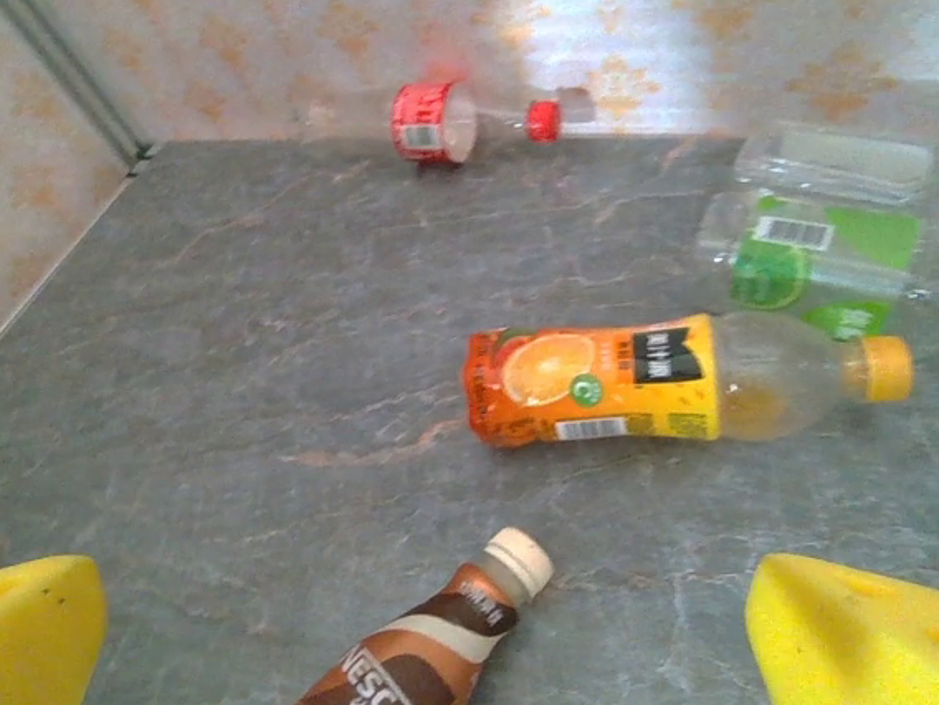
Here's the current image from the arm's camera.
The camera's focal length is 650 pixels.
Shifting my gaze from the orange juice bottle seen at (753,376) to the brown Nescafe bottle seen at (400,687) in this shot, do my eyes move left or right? Left
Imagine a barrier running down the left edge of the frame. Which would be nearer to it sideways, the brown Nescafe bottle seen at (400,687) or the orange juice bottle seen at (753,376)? The brown Nescafe bottle
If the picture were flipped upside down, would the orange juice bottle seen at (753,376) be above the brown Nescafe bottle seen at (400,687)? No
